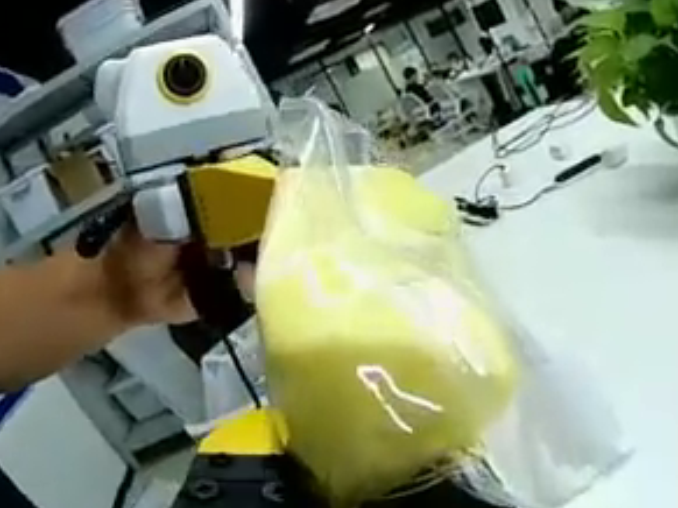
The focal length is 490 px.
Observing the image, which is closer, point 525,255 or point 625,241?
point 625,241

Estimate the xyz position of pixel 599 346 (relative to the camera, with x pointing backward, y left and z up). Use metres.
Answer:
(-0.441, -0.261, -0.100)

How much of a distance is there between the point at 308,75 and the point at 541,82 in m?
2.49

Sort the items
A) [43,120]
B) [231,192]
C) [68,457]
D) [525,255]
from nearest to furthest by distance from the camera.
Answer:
[231,192] → [525,255] → [68,457] → [43,120]

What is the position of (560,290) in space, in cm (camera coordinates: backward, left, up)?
(-57.5, -27.7, -5.2)

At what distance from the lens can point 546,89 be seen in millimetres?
4384

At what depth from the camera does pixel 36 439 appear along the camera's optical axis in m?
1.62

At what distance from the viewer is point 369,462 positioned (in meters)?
0.08

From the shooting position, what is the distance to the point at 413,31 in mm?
4986

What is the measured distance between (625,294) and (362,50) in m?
5.09

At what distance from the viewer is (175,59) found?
221 millimetres

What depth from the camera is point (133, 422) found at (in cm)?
236.4

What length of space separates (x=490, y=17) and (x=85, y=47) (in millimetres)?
4422

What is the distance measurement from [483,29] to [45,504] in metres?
5.56

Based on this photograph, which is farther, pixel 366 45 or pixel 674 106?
pixel 366 45

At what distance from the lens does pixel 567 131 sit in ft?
3.86

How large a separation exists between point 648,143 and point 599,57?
389 mm

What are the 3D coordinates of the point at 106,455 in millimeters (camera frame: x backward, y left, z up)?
(-2017, 1094, -995)

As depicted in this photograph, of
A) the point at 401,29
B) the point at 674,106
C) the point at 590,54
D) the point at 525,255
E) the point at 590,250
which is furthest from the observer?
the point at 401,29

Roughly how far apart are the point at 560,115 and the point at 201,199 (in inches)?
58.62

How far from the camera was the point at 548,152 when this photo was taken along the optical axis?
1.11 m

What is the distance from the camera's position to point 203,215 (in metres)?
0.16

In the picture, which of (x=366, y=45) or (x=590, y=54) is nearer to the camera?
(x=590, y=54)
